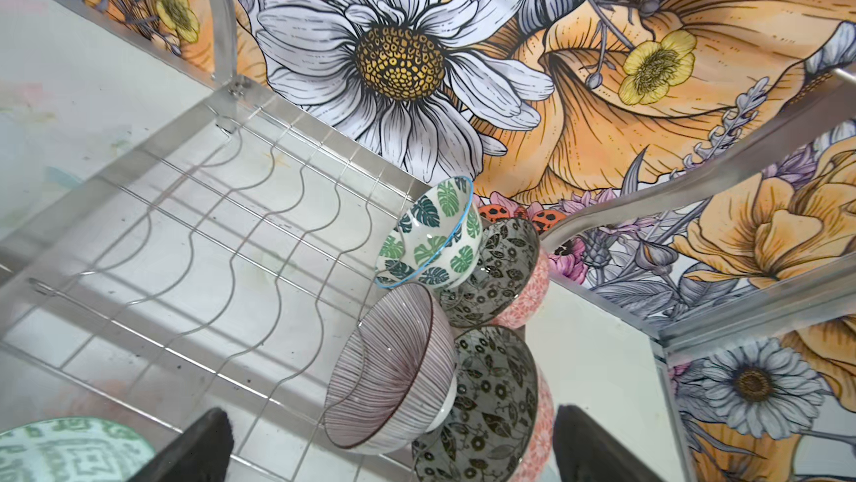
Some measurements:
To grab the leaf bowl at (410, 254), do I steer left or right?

right

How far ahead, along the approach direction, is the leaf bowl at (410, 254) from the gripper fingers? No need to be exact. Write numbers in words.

two hundred forty-seven millimetres

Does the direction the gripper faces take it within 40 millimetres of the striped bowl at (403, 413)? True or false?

false

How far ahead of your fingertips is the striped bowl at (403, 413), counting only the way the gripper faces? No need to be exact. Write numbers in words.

sixty millimetres

